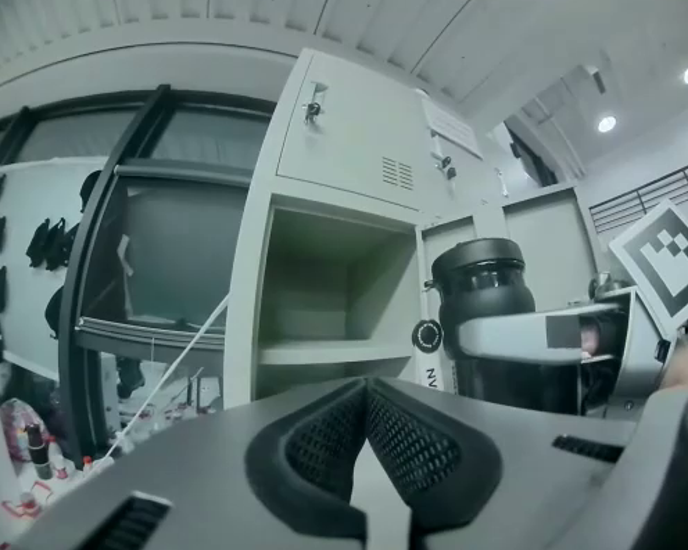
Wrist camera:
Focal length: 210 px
What's the depth to the bottle at (482,286)? Answer: 13.3 cm
What depth would a depth sensor at the camera report for the point at (447,234)? Answer: 32.6 cm
Guess how far the point at (304,333) is from the lens. Answer: 65.8 cm
Camera-to-point at (293,175) range? Answer: 30.1 cm
How far from the camera would you say the point at (217,220) is? Answer: 109.4 cm
